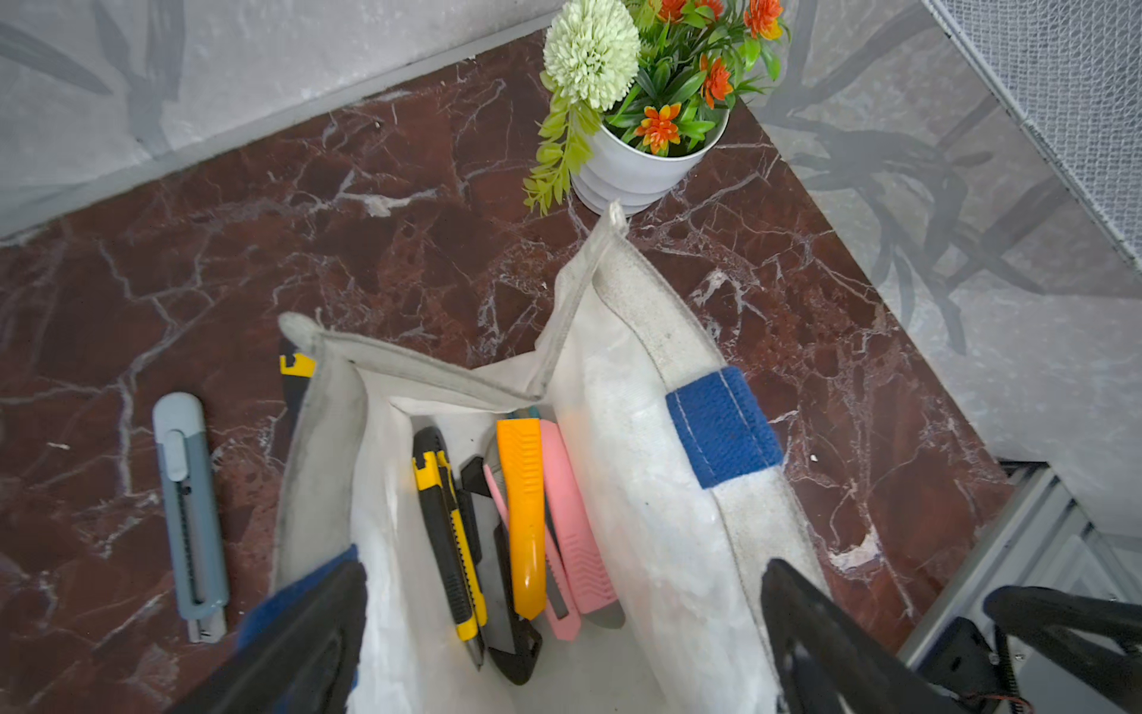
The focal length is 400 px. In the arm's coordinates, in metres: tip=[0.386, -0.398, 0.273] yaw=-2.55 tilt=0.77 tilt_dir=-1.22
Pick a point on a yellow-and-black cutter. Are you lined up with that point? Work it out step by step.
Yellow-and-black cutter: pixel (430, 459)
Spot straight below the gripper: (501, 505)
Error right in the picture ≈ -0.056 m
Error up in the picture ≈ 0.033 m
Picture right, in the arm's axes = (cos(yaw), sin(yaw)) = (cos(-2.55), sin(-2.55)) = (-0.830, -0.558)
Picture up, in the arm's axes = (-sin(yaw), cos(yaw)) = (0.558, -0.830)
Move = error right × picture right + error up × picture up = -0.056 × (-0.830, -0.558) + 0.033 × (0.558, -0.830) = (0.065, 0.004) m
New position = tip + move = (0.386, -0.398) + (0.065, 0.004) = (0.451, -0.394) m
Distance to move = √(0.065² + 0.004²) = 0.065 m
Lined up (within 0.02 m)? 0.065 ≥ 0.02, so no
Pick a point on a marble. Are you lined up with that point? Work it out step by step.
Marble: pixel (363, 221)
Spot straight below the gripper: (501, 505)
Error right in the picture ≈ -0.133 m
Error up in the picture ≈ 0.230 m
Picture right, in the arm's axes = (cos(yaw), sin(yaw)) = (cos(-2.55), sin(-2.55)) = (-0.830, -0.558)
Picture up, in the arm's axes = (-sin(yaw), cos(yaw)) = (0.558, -0.830)
Move = error right × picture right + error up × picture up = -0.133 × (-0.830, -0.558) + 0.230 × (0.558, -0.830) = (0.239, -0.117) m
New position = tip + move = (0.386, -0.398) + (0.239, -0.117) = (0.625, -0.515) m
Distance to move = √(0.239² + (-0.117)²) = 0.266 m
Lined up (within 0.02 m)? 0.266 ≥ 0.02, so no
